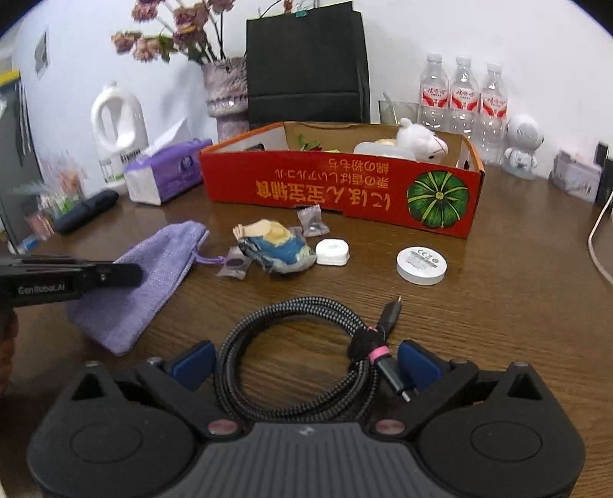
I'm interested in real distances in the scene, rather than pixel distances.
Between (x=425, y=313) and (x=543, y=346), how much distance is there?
0.310 feet

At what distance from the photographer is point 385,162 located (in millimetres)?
238

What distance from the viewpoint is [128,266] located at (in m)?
0.191

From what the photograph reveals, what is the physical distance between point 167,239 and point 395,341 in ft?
0.672

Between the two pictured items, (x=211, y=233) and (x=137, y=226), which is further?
(x=137, y=226)

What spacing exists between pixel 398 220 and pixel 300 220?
99 mm

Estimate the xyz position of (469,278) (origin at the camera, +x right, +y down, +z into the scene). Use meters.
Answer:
(0.132, 0.002, 0.206)

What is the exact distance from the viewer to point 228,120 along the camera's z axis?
1.980ft

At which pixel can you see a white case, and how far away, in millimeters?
[332, 252], 230 millimeters

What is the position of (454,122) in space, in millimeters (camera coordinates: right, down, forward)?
(298, -313, 461)

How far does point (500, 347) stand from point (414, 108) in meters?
0.557

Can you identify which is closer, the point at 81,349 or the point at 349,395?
the point at 349,395

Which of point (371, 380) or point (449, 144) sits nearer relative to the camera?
point (371, 380)

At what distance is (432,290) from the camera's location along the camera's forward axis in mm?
199

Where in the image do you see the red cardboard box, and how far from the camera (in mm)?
[345, 188], 273 mm

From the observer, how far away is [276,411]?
0.115m

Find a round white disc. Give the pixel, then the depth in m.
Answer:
[422,265], 0.207 m

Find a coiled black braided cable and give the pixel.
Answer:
(299, 345)

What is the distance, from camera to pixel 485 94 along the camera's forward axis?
395 millimetres

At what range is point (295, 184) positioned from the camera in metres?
0.295

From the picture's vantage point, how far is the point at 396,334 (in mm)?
170

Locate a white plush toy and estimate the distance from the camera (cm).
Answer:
(420, 142), 28.0 cm

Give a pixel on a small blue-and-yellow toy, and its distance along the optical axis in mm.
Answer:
(274, 245), 225 mm
